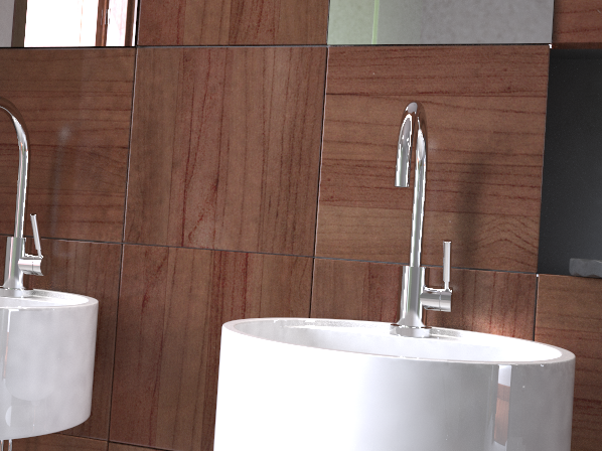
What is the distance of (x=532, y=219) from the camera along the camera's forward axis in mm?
1265

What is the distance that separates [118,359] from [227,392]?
1.47 feet

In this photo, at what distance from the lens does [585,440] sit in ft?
4.06

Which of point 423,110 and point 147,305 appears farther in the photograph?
point 147,305

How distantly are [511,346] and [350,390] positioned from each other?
37 cm

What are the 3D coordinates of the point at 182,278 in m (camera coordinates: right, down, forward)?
(-0.19, 0.08, 1.39)

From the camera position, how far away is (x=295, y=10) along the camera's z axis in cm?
136

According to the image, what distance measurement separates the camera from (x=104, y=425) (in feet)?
4.64

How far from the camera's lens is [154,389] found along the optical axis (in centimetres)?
139

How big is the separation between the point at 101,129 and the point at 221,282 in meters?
0.32

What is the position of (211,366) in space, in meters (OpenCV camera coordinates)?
(-0.14, 0.22, 1.37)

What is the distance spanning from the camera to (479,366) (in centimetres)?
90

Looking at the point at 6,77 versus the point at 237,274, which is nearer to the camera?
the point at 237,274

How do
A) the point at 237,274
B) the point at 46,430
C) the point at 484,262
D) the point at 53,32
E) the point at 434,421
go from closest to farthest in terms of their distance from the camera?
the point at 434,421 → the point at 46,430 → the point at 484,262 → the point at 237,274 → the point at 53,32

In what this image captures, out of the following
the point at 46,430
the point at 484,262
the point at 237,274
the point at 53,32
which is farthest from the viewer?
the point at 53,32

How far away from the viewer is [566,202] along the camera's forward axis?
4.48 ft

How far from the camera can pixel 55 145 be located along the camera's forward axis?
1.45m

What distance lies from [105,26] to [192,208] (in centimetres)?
34

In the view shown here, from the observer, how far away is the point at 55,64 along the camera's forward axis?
1.46 metres

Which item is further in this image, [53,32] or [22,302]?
[53,32]

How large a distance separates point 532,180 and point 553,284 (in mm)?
145

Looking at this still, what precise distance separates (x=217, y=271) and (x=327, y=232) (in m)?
0.18

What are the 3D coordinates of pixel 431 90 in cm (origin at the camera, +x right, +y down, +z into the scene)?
(19, -20, 130)
